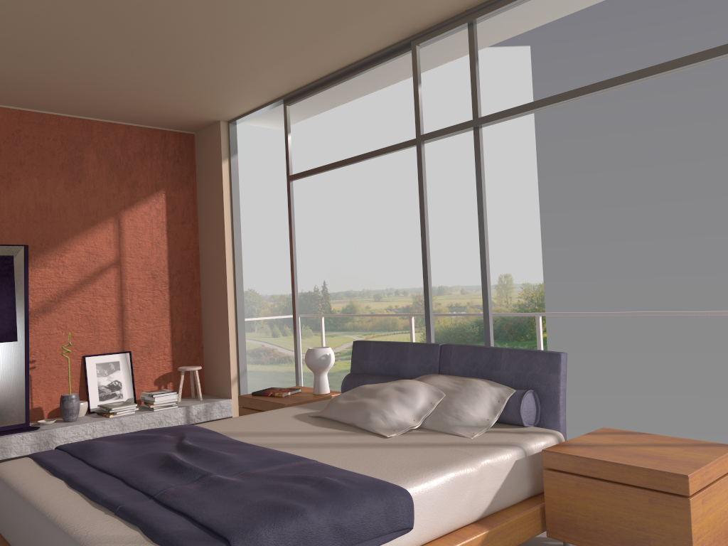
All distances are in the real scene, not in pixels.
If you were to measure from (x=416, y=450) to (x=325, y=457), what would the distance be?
417mm

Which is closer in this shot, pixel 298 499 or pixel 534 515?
pixel 298 499

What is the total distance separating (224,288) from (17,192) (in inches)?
82.4

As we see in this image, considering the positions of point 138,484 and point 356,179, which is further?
point 356,179

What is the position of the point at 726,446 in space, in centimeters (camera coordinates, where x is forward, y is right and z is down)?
(271, 156, 75)

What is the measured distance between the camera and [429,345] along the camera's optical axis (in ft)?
13.1

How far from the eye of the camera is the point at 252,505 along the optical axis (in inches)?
83.9

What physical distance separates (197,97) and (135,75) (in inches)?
28.2

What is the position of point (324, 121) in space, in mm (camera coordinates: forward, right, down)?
(23639, -1479, -5691)

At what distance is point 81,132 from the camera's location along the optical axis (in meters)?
6.19

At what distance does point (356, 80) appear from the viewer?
5.54m

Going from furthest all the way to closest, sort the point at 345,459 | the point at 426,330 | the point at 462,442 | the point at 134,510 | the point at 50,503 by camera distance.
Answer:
the point at 426,330 > the point at 462,442 > the point at 345,459 > the point at 50,503 > the point at 134,510

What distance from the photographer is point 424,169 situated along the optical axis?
459 centimetres

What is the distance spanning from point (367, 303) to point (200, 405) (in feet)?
56.9

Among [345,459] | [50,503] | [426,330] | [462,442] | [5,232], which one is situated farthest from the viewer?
[5,232]

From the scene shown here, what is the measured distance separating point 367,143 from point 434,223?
3922mm

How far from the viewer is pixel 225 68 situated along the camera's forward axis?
16.7 feet

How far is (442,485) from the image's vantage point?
2.51 m

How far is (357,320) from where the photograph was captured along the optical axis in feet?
76.9

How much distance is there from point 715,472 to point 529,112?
2321 mm

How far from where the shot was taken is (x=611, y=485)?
101 inches

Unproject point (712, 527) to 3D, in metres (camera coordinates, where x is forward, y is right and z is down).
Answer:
(2.46, 1.36, 0.99)

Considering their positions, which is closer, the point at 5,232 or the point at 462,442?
the point at 462,442
